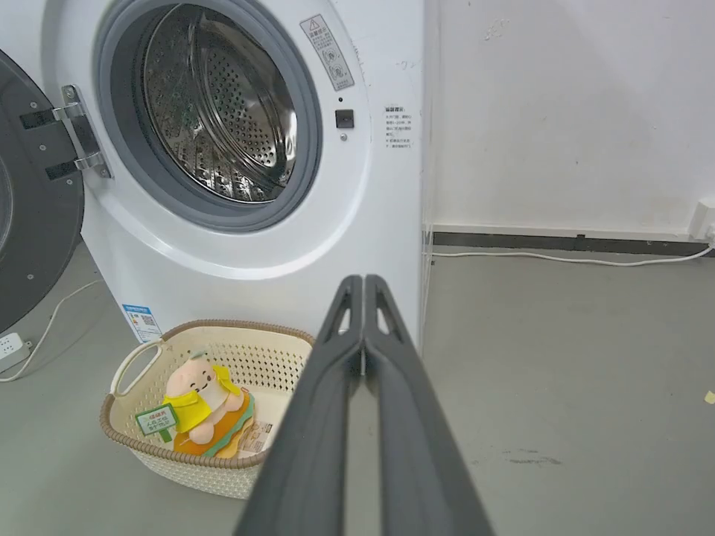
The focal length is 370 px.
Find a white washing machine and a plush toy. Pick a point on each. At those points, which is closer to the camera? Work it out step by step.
White washing machine: pixel (198, 155), depth ~ 69.1 cm
Plush toy: pixel (211, 404), depth ~ 55.0 cm
Compare the depths: 55.0 < 69.1
Closer to the camera: plush toy
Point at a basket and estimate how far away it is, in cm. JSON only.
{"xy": [261, 351], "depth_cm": 65.3}
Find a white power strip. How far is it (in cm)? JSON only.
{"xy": [7, 356], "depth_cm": 81.3}
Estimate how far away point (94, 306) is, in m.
1.00
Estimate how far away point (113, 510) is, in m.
0.53
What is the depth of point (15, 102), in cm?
46.0
